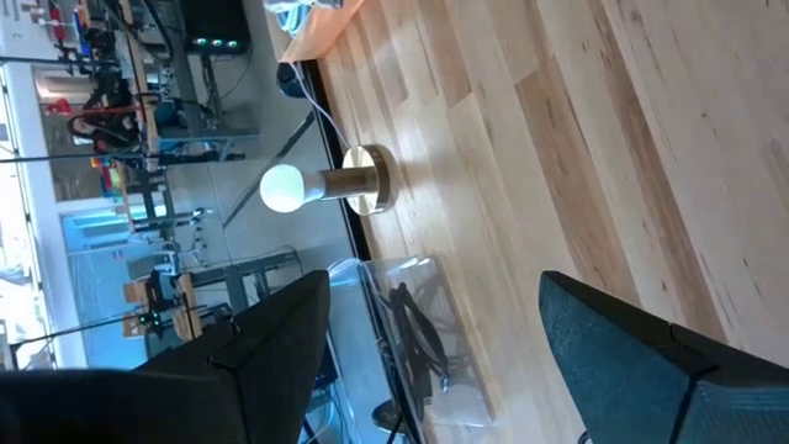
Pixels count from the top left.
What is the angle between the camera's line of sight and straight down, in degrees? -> about 56°
